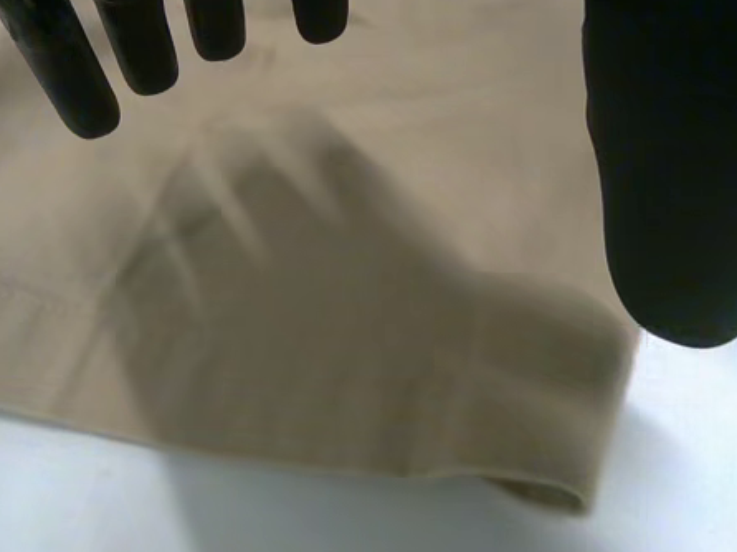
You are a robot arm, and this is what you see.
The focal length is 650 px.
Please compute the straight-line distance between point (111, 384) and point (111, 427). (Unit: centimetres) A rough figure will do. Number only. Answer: 1
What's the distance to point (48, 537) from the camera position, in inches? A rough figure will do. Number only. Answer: 6
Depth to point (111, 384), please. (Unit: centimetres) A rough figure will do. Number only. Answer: 17
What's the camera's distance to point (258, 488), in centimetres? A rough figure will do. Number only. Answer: 15
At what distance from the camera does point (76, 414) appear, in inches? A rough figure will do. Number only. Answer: 7
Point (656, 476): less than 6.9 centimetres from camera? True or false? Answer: false
